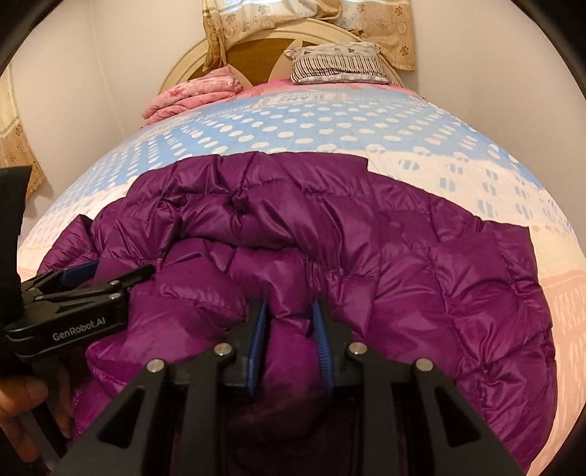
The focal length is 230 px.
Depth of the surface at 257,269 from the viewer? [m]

0.121

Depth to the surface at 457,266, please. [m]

0.110

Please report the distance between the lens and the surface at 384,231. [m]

0.140

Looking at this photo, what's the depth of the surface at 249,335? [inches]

3.3

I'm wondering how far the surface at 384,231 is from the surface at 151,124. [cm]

142.5

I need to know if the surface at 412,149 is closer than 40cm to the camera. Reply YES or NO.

YES

